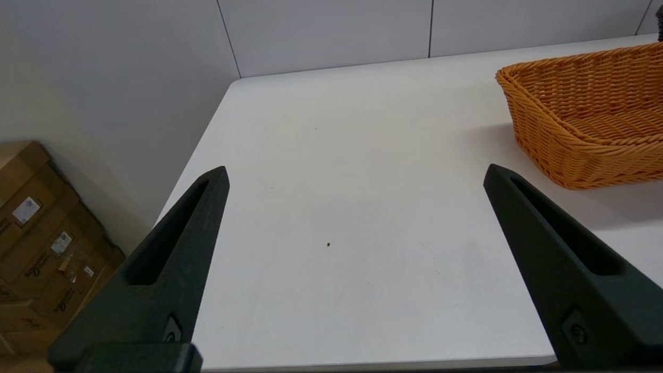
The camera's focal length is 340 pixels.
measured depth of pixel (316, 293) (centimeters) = 32.6
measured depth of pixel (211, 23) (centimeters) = 64.6
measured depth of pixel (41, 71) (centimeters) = 72.3
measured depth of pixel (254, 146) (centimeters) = 52.1
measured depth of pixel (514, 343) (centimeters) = 27.1
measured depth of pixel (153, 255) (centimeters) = 8.5
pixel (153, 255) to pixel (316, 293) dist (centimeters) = 25.7
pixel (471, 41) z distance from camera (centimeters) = 66.5
